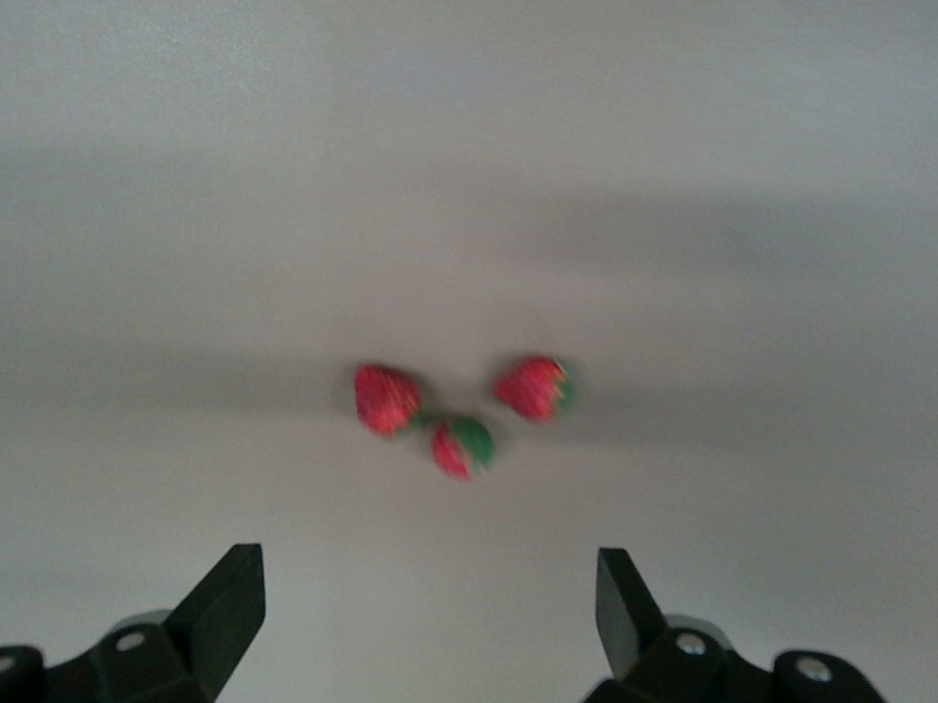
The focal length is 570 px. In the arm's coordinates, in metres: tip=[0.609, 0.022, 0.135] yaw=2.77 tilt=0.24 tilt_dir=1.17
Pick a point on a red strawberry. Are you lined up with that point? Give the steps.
Red strawberry: pixel (386, 391)
Where the gripper would land: (450, 374)
Error right in the image ≈ -0.030 m
Error up in the image ≈ 0.000 m
Image right, in the arm's axes = (cos(yaw), sin(yaw)) = (cos(2.77), sin(2.77)) = (-0.932, 0.363)
Image up, in the arm's axes = (-sin(yaw), cos(yaw)) = (-0.363, -0.932)
Move = error right × image right + error up × image up = -0.030 × (-0.932, 0.363) + 0.000 × (-0.363, -0.932) = (0.028, -0.011) m
Target = tip + move = (0.609, 0.022) + (0.028, -0.011) = (0.637, 0.011) m
Distance to move = √(0.028² + (-0.011)²) = 0.030 m
Lined up (within 0.02 m)? 0.030 ≥ 0.02, so no
